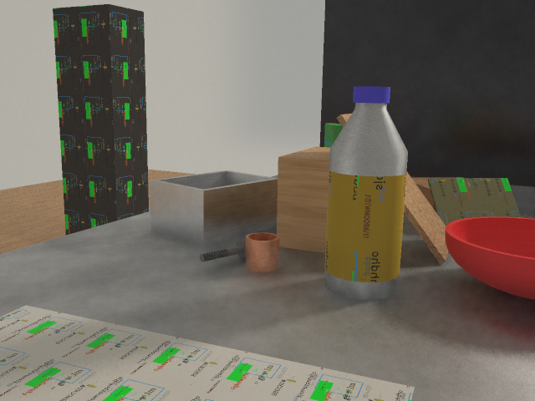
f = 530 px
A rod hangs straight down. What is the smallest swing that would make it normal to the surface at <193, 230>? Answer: approx. 90 degrees
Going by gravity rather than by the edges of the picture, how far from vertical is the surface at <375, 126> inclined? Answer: approx. 30 degrees
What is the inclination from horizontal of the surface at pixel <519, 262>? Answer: approx. 88 degrees
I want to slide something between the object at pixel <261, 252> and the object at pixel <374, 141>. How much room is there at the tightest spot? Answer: approx. 5.2 cm
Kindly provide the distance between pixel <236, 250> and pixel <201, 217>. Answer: approx. 7.2 cm
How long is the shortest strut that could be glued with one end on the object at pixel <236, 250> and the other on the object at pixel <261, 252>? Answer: approx. 0.8 cm
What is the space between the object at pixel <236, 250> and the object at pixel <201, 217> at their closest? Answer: approx. 5.2 cm
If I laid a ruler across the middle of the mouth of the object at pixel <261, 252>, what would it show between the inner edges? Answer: approx. 2.8 cm
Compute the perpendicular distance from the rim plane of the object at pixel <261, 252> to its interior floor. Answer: approx. 2.3 cm
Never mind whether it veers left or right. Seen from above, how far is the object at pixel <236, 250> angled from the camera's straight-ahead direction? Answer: approx. 50 degrees
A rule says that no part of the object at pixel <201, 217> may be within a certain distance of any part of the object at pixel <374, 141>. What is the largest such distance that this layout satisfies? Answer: approx. 16.1 cm
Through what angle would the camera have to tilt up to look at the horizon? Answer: approx. 11 degrees
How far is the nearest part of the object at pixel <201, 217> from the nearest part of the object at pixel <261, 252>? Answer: approx. 7.9 cm
